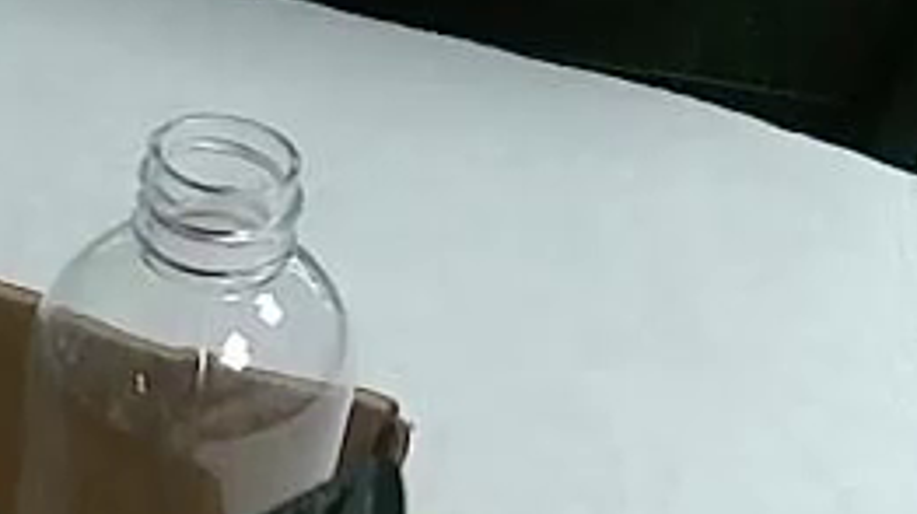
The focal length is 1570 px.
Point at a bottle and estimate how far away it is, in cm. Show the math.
Pixel: (190, 347)
Endpoints: (32, 366), (350, 392)
Size in pixels = sqrt((350 - 32)^2 + (392 - 366)^2) = 319 px
Physical size: about 4.0 cm
Distance from the camera = focal length * physical size / size in pixels = 1570 * 4.0 / 319 = 19.7 cm
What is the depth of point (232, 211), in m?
0.183
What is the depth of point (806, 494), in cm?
33.8
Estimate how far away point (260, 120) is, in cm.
41.5
